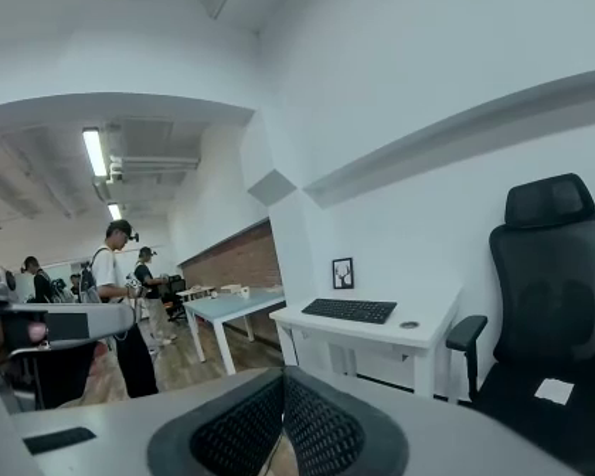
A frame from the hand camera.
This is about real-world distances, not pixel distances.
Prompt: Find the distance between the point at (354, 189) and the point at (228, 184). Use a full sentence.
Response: The direct distance between the point at (354, 189) and the point at (228, 184) works out to 159.4 cm.

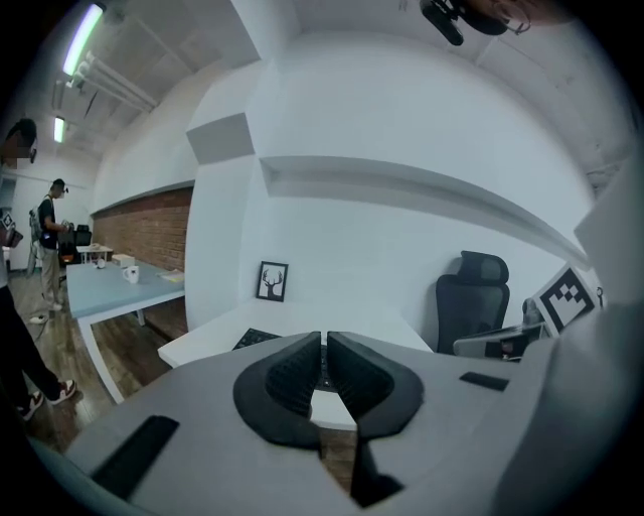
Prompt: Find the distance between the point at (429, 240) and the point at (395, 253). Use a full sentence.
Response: The direct distance between the point at (429, 240) and the point at (395, 253) works out to 20.8 cm.

